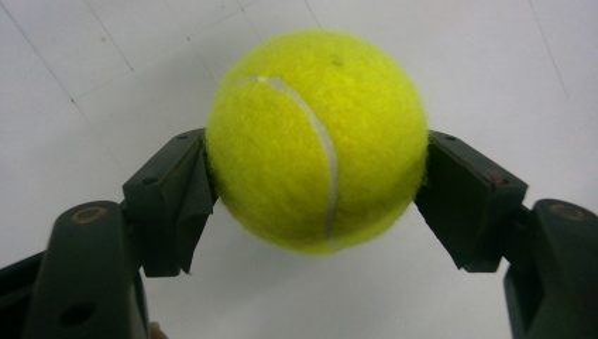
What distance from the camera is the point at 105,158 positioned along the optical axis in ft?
0.472

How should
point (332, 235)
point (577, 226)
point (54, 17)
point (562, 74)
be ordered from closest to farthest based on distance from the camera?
1. point (577, 226)
2. point (332, 235)
3. point (54, 17)
4. point (562, 74)

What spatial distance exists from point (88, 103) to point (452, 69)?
19.1 centimetres

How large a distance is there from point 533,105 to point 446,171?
0.147m

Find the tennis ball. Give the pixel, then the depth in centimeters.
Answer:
(318, 141), 7.6 centimeters

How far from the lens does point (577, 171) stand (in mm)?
200

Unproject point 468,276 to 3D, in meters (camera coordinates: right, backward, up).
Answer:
(0.108, -0.192, -0.068)

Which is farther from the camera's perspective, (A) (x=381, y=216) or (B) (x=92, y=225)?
(A) (x=381, y=216)

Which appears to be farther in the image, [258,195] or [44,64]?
[44,64]

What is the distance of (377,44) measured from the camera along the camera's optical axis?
164 mm

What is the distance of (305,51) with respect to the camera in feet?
0.274

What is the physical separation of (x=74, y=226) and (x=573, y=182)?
0.876ft

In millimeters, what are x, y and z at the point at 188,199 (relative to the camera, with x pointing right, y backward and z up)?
(-31, -86, -9)

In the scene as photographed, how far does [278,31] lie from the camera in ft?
0.505

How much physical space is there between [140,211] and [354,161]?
0.175 ft

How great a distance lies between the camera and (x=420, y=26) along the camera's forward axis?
0.552 ft

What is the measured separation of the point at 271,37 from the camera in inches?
6.04

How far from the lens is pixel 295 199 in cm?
8.1
